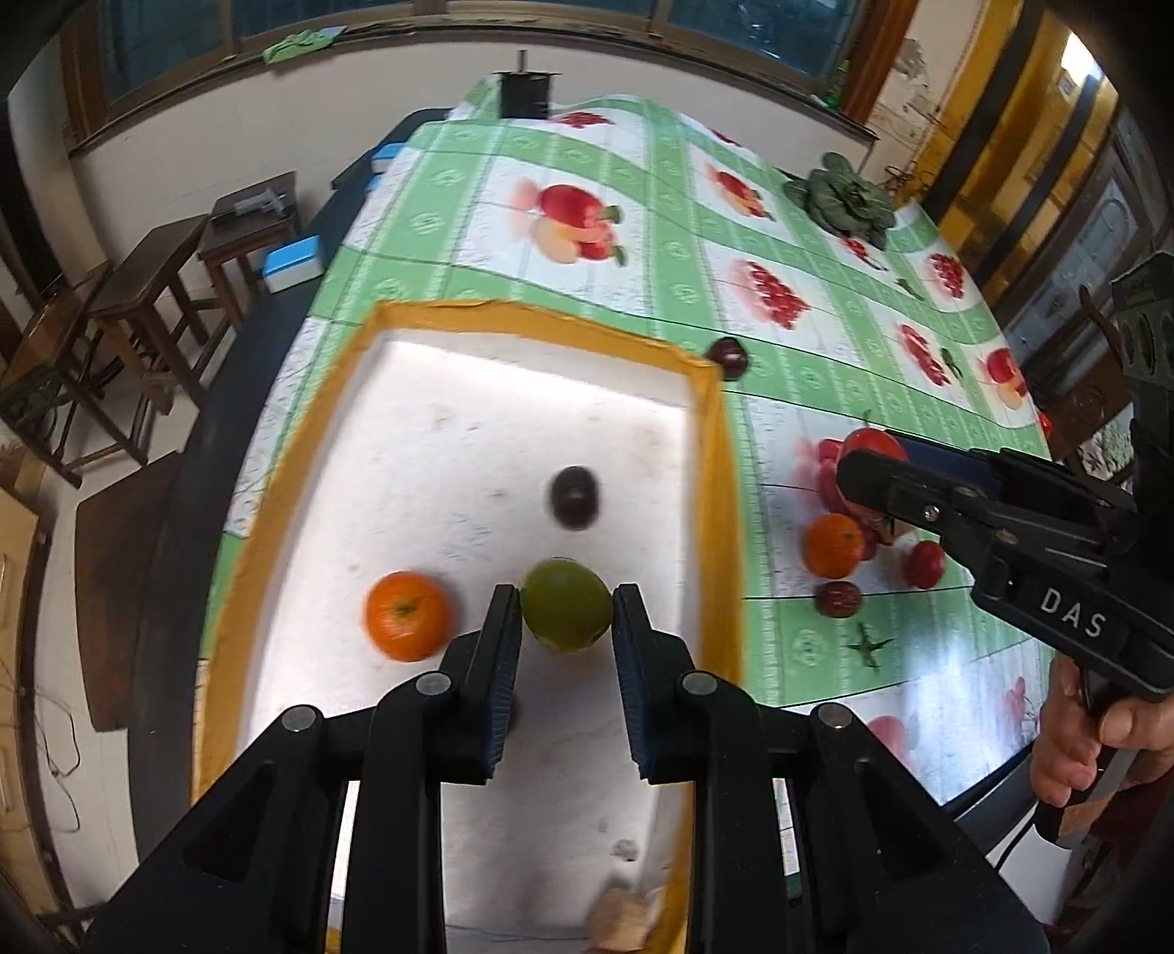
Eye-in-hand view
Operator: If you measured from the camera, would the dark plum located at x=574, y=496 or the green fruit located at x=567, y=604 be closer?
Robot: the green fruit
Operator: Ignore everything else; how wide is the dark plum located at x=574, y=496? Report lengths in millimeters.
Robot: Probably around 23 mm.
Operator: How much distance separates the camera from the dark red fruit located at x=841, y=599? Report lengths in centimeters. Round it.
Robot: About 20 cm.
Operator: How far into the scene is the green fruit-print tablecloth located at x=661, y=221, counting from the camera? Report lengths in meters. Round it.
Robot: It's about 0.35 m away.
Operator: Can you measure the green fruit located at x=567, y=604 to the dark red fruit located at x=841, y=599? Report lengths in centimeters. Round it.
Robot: Straight line: 17 cm.
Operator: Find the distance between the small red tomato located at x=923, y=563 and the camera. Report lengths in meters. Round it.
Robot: It's roughly 0.22 m from the lens.
